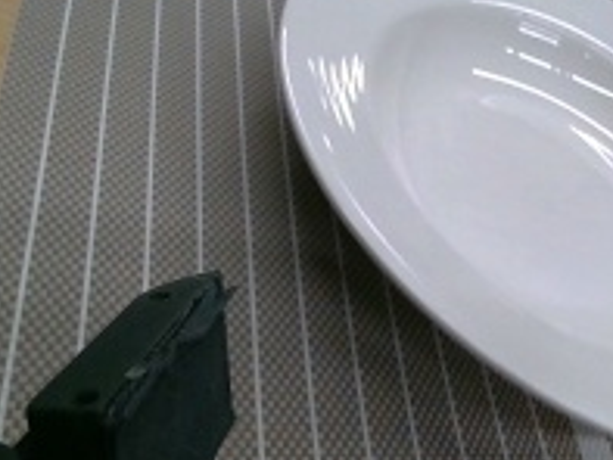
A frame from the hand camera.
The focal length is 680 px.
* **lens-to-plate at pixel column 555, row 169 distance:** 24 cm.
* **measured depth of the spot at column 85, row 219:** 17 cm.
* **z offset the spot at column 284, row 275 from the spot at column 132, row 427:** 11 cm.
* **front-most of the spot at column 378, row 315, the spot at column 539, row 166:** The spot at column 378, row 315.
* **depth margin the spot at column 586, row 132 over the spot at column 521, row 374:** 12 cm.
